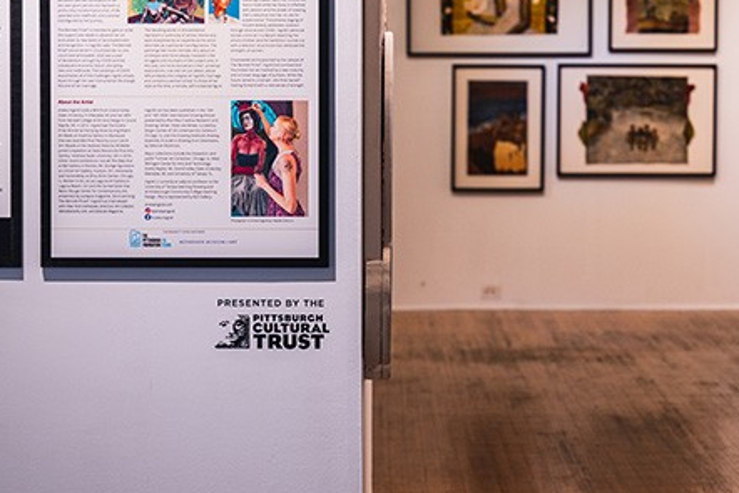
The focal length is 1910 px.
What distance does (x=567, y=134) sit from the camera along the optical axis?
13.2 m

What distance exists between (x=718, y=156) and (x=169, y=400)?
29.8ft

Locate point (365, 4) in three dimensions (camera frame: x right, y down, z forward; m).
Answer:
(-0.01, -0.58, 4.55)

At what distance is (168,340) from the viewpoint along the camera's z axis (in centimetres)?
461

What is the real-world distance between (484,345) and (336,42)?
23.5ft

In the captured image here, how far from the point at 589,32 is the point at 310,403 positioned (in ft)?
29.2

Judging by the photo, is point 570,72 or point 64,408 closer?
point 64,408

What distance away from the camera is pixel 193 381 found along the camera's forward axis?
462 centimetres

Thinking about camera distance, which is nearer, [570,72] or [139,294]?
[139,294]

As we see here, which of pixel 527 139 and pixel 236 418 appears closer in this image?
pixel 236 418

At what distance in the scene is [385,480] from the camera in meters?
7.73

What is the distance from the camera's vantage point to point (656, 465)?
26.3 ft

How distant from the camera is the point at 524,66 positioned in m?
13.2

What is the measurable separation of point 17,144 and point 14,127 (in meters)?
0.04

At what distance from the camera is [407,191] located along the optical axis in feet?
43.4

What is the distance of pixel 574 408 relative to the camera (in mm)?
9401

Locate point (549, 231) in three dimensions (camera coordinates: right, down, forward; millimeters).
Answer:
(1243, -104, 13220)

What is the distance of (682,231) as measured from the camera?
1321 cm

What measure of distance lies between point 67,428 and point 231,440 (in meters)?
0.40

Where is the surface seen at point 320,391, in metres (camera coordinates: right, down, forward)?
(-0.12, 0.35, 4.63)

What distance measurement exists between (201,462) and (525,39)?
29.2 ft
